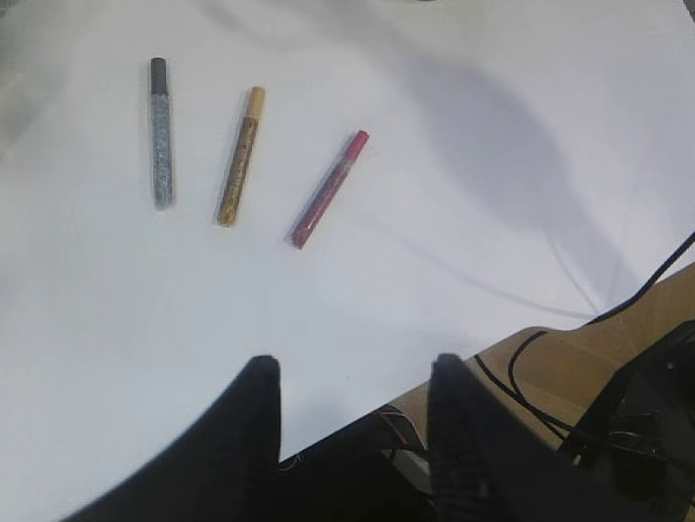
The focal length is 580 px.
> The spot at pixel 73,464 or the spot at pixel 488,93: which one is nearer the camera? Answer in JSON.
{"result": "spot at pixel 73,464"}
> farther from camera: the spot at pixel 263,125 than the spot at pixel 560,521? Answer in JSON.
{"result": true}
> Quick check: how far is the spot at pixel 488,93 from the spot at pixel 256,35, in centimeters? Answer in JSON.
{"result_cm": 25}
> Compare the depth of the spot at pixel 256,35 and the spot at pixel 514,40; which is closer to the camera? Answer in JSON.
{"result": "spot at pixel 256,35"}
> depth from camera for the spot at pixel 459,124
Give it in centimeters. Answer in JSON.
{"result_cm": 59}
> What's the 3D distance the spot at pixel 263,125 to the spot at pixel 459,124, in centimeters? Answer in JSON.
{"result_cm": 20}
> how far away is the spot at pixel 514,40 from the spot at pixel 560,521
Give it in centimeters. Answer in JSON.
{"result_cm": 65}
